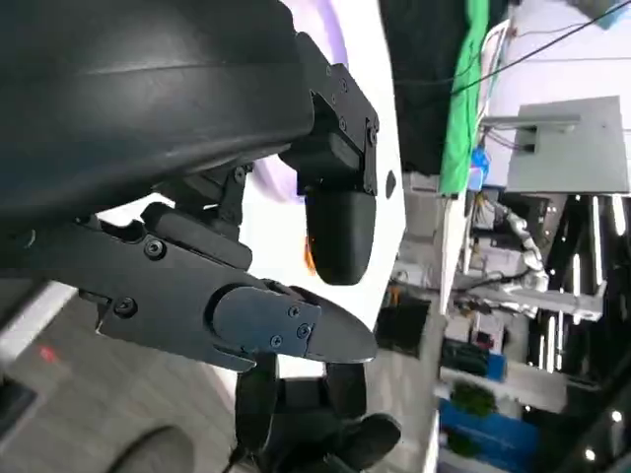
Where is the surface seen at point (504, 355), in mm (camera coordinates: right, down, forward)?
(2105, 1352, 4426)

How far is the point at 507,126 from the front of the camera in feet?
4.715

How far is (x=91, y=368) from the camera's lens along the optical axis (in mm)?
969

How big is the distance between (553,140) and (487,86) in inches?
15.13

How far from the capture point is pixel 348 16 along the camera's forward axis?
46.6cm

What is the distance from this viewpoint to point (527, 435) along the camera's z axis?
396.6 cm

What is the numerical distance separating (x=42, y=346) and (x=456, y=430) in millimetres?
4417

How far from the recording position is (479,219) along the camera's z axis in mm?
2404

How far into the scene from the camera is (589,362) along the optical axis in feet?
12.838

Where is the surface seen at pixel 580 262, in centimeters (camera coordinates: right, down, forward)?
(277.5, 26.4, 411.4)

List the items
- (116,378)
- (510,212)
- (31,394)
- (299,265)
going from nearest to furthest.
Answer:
1. (299,265)
2. (31,394)
3. (116,378)
4. (510,212)

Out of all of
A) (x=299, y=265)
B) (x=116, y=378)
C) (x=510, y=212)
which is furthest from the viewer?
(x=510, y=212)

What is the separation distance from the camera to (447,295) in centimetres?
148.0

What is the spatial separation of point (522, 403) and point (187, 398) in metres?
4.017

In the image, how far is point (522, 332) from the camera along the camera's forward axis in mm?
4457

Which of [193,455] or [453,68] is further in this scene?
[193,455]

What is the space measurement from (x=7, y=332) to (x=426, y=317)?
7.360 feet

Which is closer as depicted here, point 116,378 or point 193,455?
point 116,378

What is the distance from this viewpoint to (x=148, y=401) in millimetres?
1148

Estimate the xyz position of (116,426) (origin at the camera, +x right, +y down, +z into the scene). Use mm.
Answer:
(-562, 522, 1060)

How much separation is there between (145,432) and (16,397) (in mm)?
450

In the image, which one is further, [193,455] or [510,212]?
[510,212]

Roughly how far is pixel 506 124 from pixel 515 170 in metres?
0.188
